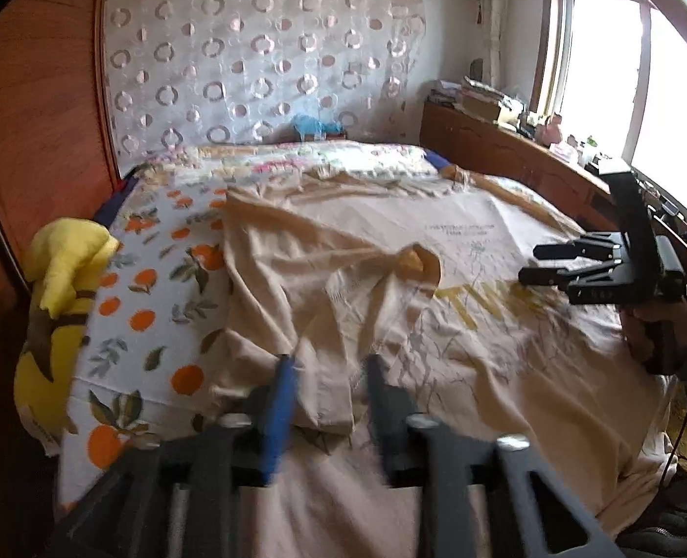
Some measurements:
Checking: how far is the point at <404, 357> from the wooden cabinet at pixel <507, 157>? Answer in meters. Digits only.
1.730
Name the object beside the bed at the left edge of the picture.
A yellow plush toy.
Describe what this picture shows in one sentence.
Beige clothing is spread out on a bed with a fruit-patterned sheet in a bedroom, with black gripper fingers in the foreground and another black gripper held in a hand at the right.
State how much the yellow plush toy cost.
Can't tell from the photo.
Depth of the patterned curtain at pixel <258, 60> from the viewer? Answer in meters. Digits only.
1.478
